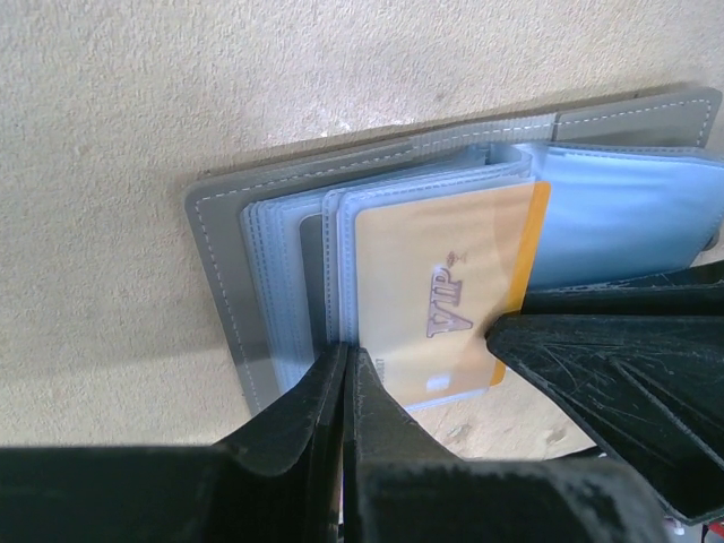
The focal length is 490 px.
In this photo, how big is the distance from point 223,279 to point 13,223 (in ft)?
0.159

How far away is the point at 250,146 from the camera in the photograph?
0.116m

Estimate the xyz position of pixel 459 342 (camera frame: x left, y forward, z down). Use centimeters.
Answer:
(-3.2, 15.7, 2.3)

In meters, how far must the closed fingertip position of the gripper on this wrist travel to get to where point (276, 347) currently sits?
0.021

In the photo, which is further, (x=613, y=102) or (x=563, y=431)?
(x=563, y=431)

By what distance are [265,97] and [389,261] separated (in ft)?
0.166

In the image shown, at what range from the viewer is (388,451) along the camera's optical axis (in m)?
0.074

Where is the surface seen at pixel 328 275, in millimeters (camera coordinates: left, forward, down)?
(9, 132, 1)

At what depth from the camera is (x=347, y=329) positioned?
141 mm

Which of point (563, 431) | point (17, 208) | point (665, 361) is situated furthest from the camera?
point (563, 431)

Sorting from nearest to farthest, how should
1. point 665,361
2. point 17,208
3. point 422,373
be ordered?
point 17,208 → point 665,361 → point 422,373

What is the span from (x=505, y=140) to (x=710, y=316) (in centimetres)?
7.4

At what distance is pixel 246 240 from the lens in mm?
127

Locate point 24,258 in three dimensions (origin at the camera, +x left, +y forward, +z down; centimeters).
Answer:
(7.8, 11.3, -0.3)

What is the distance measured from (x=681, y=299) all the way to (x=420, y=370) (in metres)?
0.081

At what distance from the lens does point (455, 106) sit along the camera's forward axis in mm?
128

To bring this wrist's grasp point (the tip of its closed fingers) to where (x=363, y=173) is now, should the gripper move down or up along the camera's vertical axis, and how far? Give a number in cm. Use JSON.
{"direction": "up", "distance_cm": 5.2}

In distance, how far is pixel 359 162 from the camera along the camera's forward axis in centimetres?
12.8

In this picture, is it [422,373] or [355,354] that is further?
[422,373]

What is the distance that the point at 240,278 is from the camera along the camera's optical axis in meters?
0.134

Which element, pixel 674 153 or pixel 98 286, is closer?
pixel 98 286

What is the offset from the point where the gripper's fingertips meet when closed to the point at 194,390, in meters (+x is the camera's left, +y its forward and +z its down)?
(0.048, 0.005, 0.012)

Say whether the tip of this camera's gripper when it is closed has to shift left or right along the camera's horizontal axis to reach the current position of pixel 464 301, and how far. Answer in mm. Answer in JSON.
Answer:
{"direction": "right", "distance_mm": 35}

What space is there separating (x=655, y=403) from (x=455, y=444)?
0.355 ft

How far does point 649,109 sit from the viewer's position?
15.2cm

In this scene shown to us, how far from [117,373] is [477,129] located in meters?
0.124

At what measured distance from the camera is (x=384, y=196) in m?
0.118
